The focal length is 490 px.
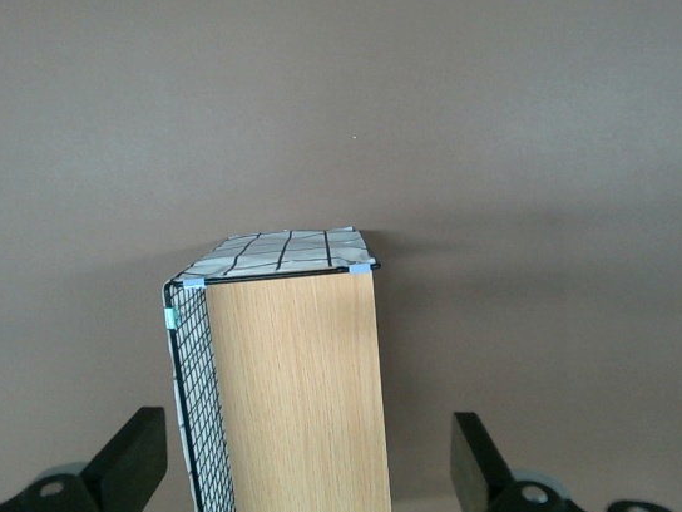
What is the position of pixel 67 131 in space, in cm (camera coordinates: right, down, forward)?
(-30.2, -13.8, 53.3)

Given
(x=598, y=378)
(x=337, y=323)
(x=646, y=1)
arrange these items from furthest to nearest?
(x=598, y=378) > (x=646, y=1) > (x=337, y=323)

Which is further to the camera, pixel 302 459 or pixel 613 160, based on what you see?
pixel 613 160

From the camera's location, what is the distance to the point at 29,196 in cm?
54.1

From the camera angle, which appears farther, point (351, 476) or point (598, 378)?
point (598, 378)

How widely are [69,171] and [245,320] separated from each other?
310 millimetres

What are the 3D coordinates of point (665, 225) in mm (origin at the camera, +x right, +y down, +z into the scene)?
(382, -36, 571)

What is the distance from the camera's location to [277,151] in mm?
543

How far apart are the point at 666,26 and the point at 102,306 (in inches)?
27.96

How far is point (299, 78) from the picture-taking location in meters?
0.532

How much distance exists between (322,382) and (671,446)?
50.4 centimetres

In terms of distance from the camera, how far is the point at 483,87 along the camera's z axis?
1.766ft

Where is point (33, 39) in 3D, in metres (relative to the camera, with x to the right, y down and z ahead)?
(-0.331, -0.233, 0.519)

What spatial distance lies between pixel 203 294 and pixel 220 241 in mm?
155

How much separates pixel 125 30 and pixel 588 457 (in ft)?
2.443

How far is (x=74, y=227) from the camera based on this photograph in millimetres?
548

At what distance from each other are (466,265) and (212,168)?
1.024 ft

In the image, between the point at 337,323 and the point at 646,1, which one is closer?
the point at 337,323

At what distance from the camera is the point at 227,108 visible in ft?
1.752

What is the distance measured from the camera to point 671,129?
55.3cm

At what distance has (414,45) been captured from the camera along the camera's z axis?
1.737ft

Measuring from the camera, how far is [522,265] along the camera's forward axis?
22.49 inches

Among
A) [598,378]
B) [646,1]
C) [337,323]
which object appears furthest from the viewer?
[598,378]
